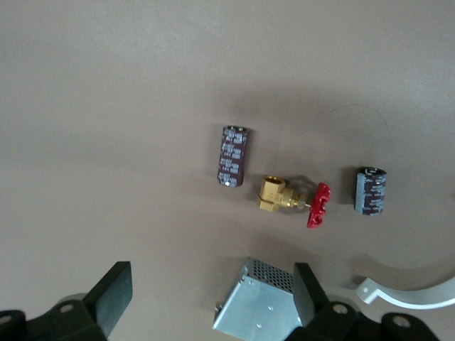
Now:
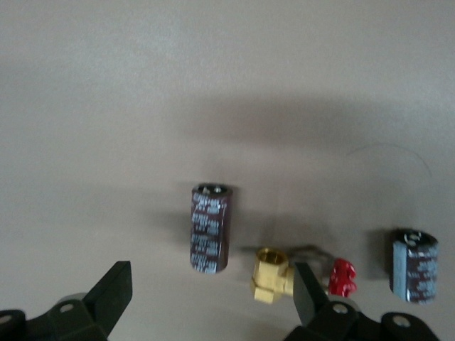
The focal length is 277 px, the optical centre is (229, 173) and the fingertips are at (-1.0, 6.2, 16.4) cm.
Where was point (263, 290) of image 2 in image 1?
[266, 202]
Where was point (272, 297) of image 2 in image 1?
[272, 207]
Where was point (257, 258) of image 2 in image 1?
[263, 180]
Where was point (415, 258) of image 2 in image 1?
[369, 183]
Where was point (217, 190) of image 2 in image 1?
[240, 129]
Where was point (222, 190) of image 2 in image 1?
[243, 129]
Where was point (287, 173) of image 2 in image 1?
[289, 122]
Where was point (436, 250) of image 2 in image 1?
[384, 178]
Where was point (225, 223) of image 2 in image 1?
[244, 153]
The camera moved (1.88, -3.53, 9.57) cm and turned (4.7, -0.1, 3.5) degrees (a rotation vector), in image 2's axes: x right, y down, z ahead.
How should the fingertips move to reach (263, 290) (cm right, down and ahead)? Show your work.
Same point in image 1: (266, 202)
Lens distortion: small
Corrected for the turn = (266, 202) rotated by (-4.7, 0.1, -3.5) degrees = (269, 223)
Parallax in y = 223 - 290 = -67 px
Pixels from centre = 223 - 173 = 50 px
Depth = (focal length · move down - pixels from centre · move ahead) / parallax = (277 · (-3.53) - 50 · 9.57) / (-67) = (-977.81 - 478.5) / (-67) = -1456.31 / (-67) = 21.7 cm
Right of the camera = (x - centre x) · depth / focal length = (263 - 229) · 21.7 / 277 = 2.7 cm
Down from the camera = (y - centre y) · depth / focal length = (290 - 173) · 21.7 / 277 = 9.2 cm
From the fingertips = (right, down, depth) - fingertips = (2.7, 9.2, 21.7) - (-1.0, 6.2, 16.4) = (3.7, 3.0, 5.3) cm
Between the fingers? no
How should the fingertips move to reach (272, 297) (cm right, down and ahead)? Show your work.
Same point in image 1: (272, 207)
Lens distortion: small
Corrected for the turn = (272, 207) rotated by (-4.7, 0.1, -3.5) degrees = (276, 228)
Parallax in y = 228 - 297 = -69 px
Pixels from centre = 228 - 173 = 55 px
Depth = (focal length · move down - pixels from centre · move ahead) / parallax = (277 · (-3.53) - 55 · 9.57) / (-69) = (-977.81 - 526.35) / (-69) = -1504.16 / (-69) = 21.8 cm
Right of the camera = (x - centre x) · depth / focal length = (272 - 229) · 21.8 / 277 = 3.4 cm
Down from the camera = (y - centre y) · depth / focal length = (297 - 173) · 21.8 / 277 = 9.8 cm
From the fingertips = (right, down, depth) - fingertips = (3.4, 9.8, 21.8) - (-1.0, 6.2, 16.4) = (4.4, 3.6, 5.4) cm
Between the fingers? no
